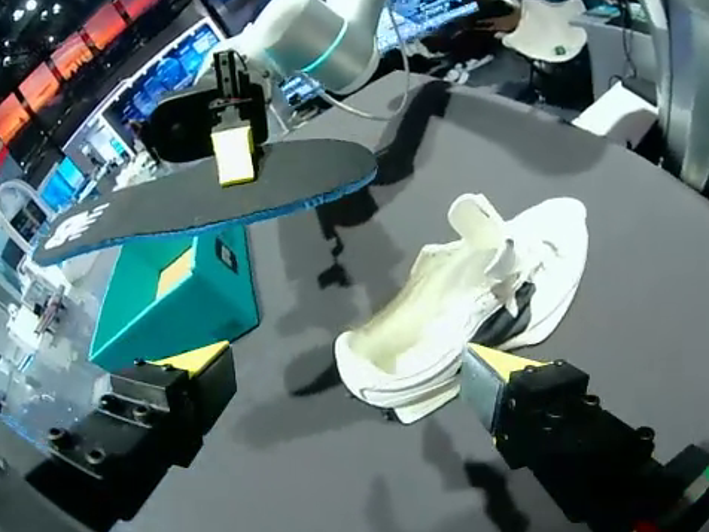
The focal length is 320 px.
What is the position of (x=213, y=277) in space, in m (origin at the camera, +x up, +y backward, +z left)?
(-0.019, -0.406, 0.194)

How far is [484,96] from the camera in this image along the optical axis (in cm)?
56.3

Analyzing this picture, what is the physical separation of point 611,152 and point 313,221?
52.0 centimetres

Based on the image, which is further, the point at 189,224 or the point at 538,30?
the point at 538,30

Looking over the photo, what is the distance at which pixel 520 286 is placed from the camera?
0.730ft

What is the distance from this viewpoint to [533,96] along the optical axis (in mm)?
1615

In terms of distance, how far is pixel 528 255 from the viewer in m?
0.235

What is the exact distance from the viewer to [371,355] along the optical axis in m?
0.243

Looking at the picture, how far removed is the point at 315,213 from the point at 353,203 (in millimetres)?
79

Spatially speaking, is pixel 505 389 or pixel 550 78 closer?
pixel 505 389

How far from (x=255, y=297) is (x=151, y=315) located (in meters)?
0.180

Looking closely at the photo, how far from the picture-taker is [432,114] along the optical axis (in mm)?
607

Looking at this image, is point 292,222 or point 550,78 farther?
point 550,78

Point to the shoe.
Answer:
[477, 283]

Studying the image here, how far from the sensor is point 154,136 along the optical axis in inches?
8.63

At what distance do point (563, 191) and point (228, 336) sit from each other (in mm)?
528

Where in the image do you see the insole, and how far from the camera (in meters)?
(210, 195), 0.162 meters

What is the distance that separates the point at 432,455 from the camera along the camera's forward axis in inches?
10.02

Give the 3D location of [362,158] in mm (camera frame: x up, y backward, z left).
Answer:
(67, -189, -5)
